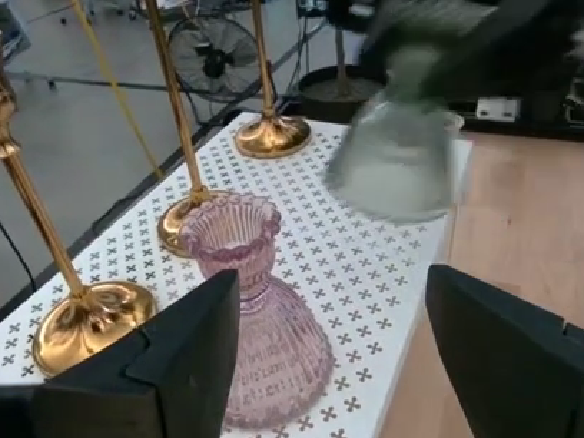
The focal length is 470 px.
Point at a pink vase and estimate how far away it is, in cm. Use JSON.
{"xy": [285, 361], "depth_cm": 19.6}
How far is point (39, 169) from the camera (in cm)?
245.6
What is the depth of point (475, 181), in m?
0.555
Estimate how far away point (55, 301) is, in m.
0.277
